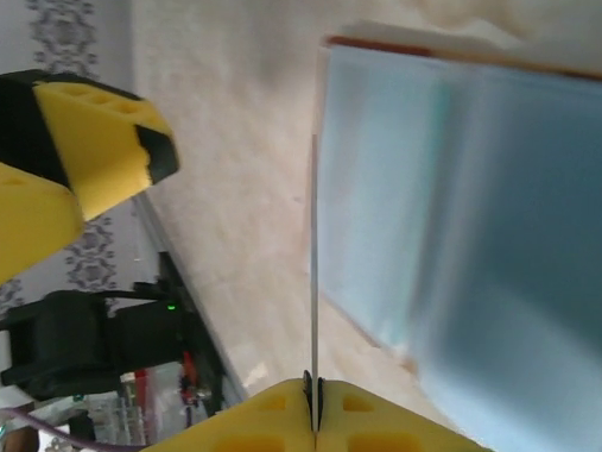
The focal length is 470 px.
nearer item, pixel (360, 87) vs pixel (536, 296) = Pixel (536, 296)
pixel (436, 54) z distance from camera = 136 mm
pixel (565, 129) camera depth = 103 mm
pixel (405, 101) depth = 150 mm
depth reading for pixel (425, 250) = 144 mm
